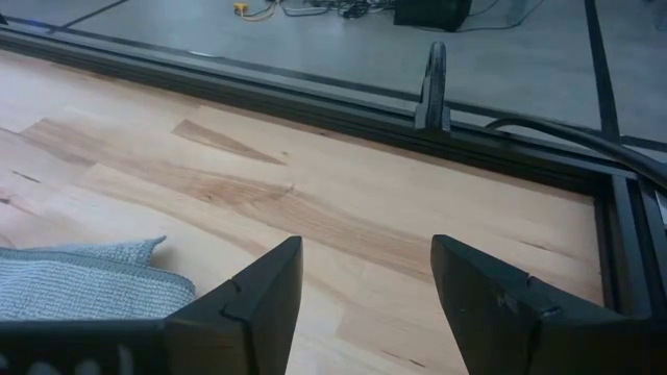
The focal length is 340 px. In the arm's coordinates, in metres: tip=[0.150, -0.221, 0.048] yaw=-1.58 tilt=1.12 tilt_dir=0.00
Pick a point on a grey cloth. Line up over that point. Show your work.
Grey cloth: pixel (70, 281)
Spot straight below the gripper: (357, 328)
Gap right in the picture ≈ -0.139 m
Gap up in the picture ≈ 0.017 m
Picture right, in the arm's axes = (cos(yaw), sin(yaw)) = (cos(-1.58), sin(-1.58)) = (-0.009, -1.000)
Picture up, in the arm's axes = (-sin(yaw), cos(yaw)) = (1.000, -0.009)
Move = gap right * picture right + gap up * picture up = -0.139 * (-0.009, -1.000) + 0.017 * (1.000, -0.009) = (0.018, 0.139) m
Target = tip + move = (0.150, -0.221) + (0.018, 0.139) = (0.168, -0.082) m
Distance to move = sqrt(0.018^2 + 0.139^2) = 0.140 m
Lined up already (within 0.02 m)? 0.140 >= 0.02, so no
